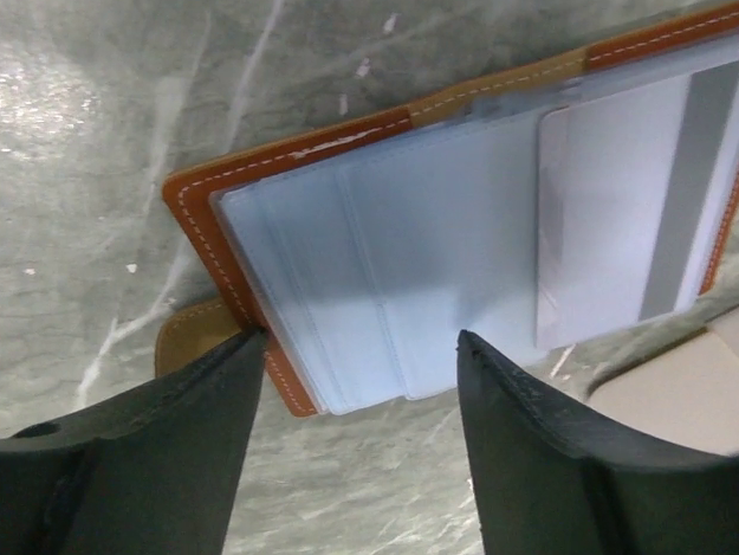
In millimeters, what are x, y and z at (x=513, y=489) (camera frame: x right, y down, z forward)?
(23, 34, 81)

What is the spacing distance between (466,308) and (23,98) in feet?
0.389

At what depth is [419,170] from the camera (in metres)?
0.120

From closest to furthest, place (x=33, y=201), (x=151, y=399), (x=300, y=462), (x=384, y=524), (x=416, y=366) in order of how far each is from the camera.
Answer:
1. (x=151, y=399)
2. (x=33, y=201)
3. (x=416, y=366)
4. (x=300, y=462)
5. (x=384, y=524)

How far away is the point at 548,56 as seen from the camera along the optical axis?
117 millimetres

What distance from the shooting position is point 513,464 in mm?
81

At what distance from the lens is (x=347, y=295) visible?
140mm

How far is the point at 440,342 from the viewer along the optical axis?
160 millimetres

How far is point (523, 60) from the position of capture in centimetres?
11.7

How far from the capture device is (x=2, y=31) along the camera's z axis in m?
0.092

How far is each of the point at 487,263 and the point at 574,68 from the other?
2.10 inches

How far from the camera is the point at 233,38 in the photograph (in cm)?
10.1

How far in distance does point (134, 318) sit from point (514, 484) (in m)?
0.110

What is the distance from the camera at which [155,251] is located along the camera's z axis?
129 mm

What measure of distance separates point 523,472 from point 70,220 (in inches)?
4.34

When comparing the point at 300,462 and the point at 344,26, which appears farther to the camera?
the point at 300,462

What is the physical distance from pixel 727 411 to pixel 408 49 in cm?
17.5

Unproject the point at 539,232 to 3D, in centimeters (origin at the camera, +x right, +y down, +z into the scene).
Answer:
(4.7, -1.2, 13.8)

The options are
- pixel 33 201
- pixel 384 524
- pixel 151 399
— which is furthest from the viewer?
pixel 384 524

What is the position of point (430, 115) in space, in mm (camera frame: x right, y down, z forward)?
(14, -37, 117)

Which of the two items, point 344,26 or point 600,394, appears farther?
point 600,394

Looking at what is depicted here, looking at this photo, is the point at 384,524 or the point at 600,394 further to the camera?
the point at 384,524

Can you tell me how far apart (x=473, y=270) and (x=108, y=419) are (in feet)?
0.319
